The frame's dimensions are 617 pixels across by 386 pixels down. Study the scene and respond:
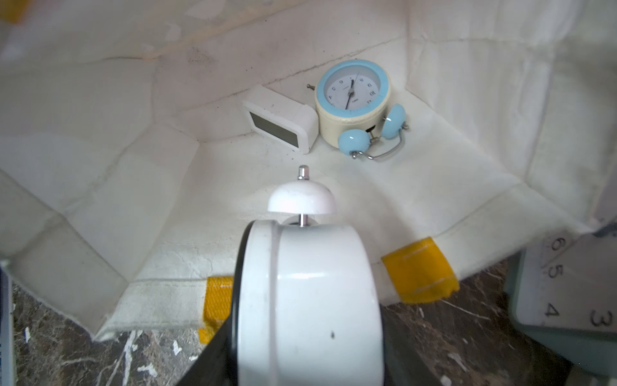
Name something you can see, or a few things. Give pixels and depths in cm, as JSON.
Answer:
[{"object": "small white digital clock", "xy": [280, 124], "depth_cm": 23.4}, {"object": "blue alarm clock", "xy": [354, 100], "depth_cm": 23.1}]

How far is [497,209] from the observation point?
5.19 inches

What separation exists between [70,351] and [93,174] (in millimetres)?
187

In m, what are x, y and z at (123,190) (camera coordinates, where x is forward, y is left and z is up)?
(0.165, 0.140, 0.002)

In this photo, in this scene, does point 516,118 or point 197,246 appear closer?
point 516,118

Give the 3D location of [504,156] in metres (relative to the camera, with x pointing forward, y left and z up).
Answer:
(0.133, -0.123, 0.021)

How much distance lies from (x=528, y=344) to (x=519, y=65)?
19.1 centimetres

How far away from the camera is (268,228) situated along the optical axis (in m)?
0.092

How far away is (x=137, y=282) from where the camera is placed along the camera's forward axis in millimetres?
151

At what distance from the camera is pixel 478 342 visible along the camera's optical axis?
6.73 inches

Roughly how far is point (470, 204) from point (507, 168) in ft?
0.092

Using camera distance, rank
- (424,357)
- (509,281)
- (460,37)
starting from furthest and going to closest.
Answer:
(509,281), (460,37), (424,357)

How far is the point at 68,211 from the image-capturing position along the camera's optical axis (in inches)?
5.01

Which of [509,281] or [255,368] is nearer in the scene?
[255,368]

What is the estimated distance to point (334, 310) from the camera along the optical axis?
0.075 metres

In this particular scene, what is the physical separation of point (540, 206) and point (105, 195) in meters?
0.266

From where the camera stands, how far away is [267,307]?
72mm

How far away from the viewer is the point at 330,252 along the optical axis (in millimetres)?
86
